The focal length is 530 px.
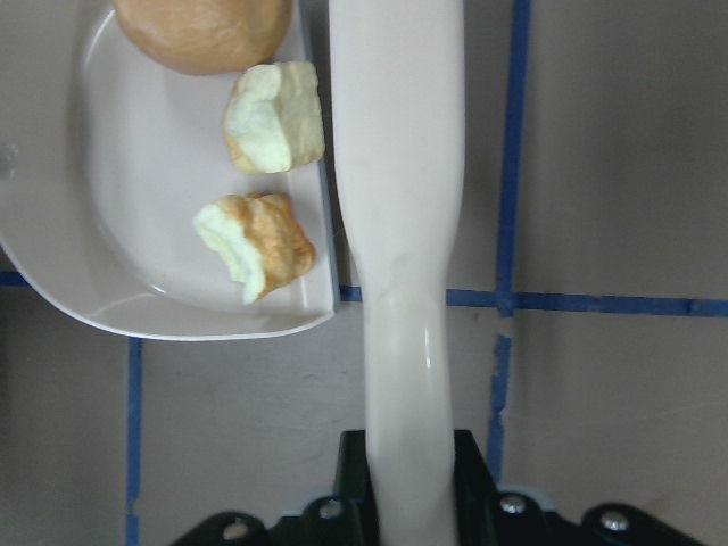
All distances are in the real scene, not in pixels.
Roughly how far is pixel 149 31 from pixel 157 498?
11.14 inches

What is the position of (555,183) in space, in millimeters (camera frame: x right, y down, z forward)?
(110, -53, 305)

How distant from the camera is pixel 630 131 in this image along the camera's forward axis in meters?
0.299

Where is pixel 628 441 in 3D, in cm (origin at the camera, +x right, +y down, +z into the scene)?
(15.6, 9.9, 31.3)

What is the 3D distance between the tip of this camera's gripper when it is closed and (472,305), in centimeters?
16.9

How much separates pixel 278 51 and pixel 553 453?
11.27 inches

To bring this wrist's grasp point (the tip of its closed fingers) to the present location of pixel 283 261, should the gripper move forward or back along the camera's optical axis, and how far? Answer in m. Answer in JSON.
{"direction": "forward", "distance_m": 0.136}

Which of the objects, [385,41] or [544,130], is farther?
[544,130]

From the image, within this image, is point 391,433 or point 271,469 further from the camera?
point 271,469

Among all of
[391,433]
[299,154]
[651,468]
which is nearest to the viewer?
[391,433]

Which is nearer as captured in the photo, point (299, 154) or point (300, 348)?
point (299, 154)

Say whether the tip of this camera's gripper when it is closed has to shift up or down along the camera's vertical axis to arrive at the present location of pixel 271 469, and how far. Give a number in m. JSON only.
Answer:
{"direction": "down", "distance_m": 0.066}

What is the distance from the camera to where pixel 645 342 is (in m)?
0.308

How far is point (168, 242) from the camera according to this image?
32.9 cm

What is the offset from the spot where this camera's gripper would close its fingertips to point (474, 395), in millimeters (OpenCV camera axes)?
(54, 15, 160)

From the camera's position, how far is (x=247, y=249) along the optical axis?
0.294 meters

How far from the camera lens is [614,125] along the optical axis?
0.982ft

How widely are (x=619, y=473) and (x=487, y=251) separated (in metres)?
0.155

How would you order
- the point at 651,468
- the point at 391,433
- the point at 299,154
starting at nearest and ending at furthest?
the point at 391,433 < the point at 299,154 < the point at 651,468

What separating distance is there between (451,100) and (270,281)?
17.9 centimetres

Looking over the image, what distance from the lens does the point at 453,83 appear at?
143 millimetres

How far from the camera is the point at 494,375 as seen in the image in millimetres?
318

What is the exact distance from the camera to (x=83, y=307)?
1.076 feet

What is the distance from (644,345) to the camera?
1.009ft

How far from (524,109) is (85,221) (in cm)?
27.7

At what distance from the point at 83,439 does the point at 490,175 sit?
1.021 ft

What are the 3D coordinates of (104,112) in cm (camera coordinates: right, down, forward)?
(-16.1, -10.0, 32.4)
